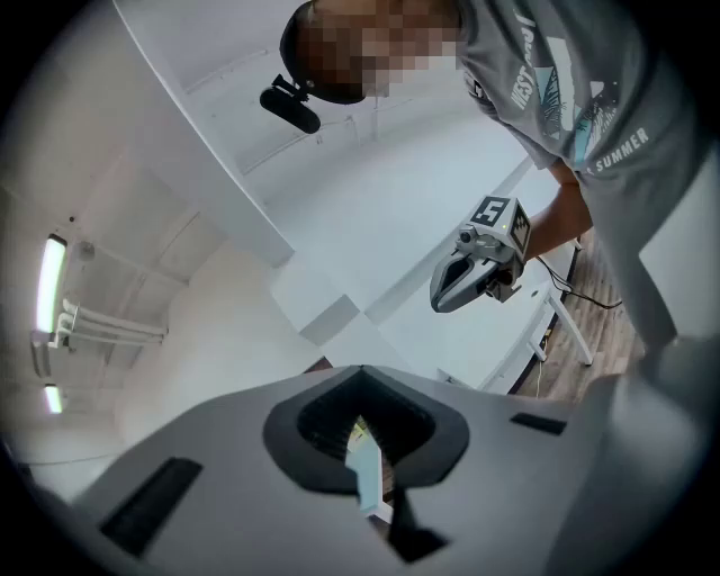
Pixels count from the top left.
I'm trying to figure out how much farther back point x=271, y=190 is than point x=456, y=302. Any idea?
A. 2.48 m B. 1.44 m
B. 1.44 m
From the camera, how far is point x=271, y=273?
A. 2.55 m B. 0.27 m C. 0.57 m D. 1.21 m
D. 1.21 m
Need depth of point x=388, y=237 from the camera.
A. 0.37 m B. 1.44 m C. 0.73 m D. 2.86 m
B. 1.44 m
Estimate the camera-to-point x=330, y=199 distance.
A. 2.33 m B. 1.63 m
B. 1.63 m
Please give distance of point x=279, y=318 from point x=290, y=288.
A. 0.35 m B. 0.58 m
A. 0.35 m
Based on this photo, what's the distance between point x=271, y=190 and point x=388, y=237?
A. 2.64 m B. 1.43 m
B. 1.43 m
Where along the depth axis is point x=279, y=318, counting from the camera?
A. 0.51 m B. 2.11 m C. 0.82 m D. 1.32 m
D. 1.32 m
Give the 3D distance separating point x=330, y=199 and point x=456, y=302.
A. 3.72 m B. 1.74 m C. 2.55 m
B. 1.74 m
